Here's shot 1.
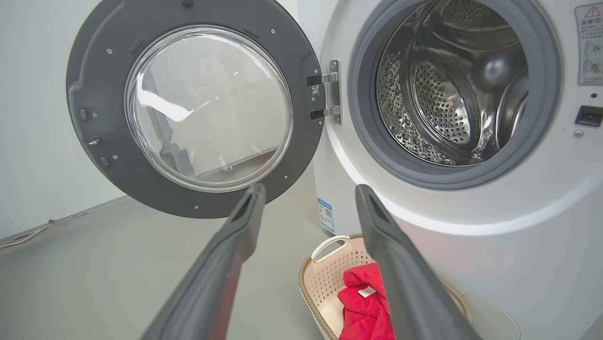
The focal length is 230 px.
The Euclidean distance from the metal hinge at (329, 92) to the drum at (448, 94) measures 382 millimeters.
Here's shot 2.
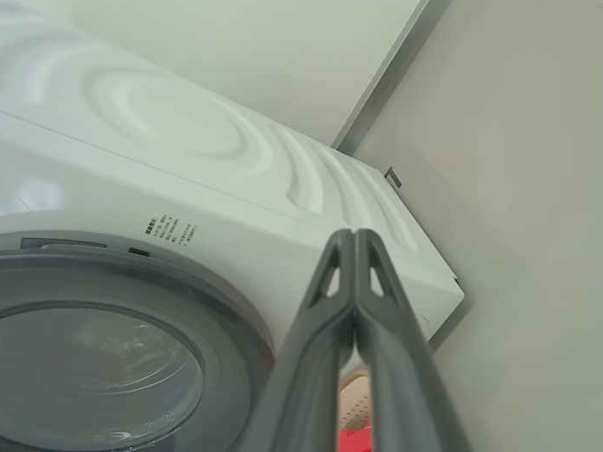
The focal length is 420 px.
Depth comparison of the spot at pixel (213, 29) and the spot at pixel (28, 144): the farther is the spot at pixel (213, 29).
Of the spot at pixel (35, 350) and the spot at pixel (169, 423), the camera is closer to the spot at pixel (35, 350).
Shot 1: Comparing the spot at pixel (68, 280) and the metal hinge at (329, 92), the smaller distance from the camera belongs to the metal hinge at (329, 92).
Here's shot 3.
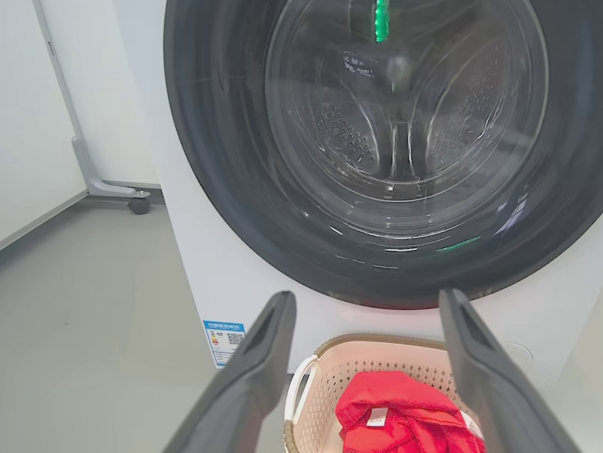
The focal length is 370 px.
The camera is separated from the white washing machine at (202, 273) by 567 millimeters.
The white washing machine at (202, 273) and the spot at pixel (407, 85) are 382 millimeters apart.
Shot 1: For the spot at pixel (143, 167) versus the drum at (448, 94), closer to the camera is the spot at pixel (143, 167).
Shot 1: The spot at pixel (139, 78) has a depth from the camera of 342 millimeters.
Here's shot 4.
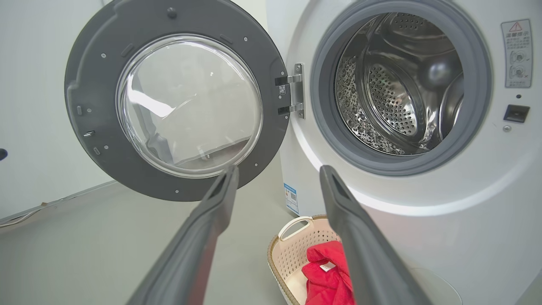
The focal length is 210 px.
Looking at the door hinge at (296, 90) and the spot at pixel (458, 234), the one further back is the door hinge at (296, 90).
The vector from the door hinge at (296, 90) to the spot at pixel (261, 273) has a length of 521 millimeters.
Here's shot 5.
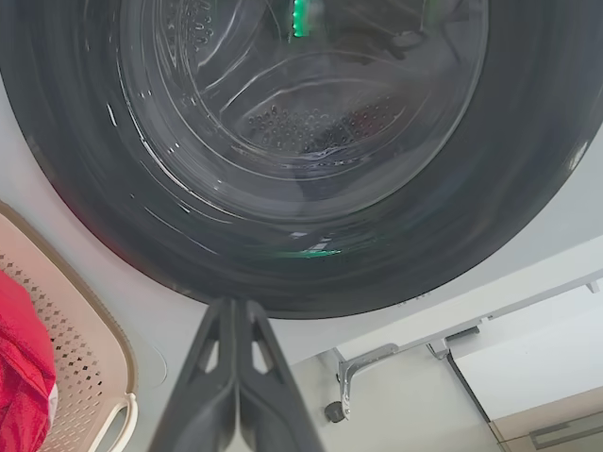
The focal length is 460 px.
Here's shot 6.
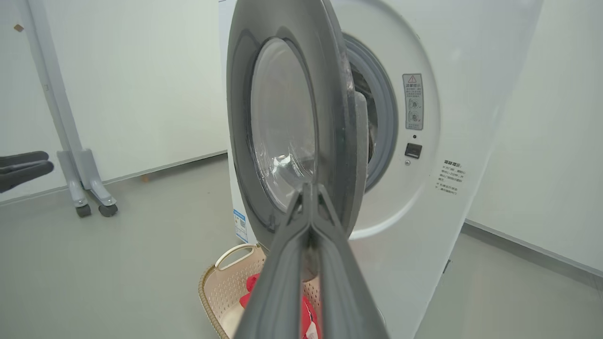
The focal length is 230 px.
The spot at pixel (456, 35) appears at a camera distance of 258 millimeters.
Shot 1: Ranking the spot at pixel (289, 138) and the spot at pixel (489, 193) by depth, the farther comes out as the spot at pixel (289, 138).
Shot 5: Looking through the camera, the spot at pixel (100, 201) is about 417 millimeters away.
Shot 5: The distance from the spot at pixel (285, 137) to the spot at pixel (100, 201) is 189 millimeters.
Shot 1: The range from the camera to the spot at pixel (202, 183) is 433 millimeters.
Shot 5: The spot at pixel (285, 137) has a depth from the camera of 462 millimeters.
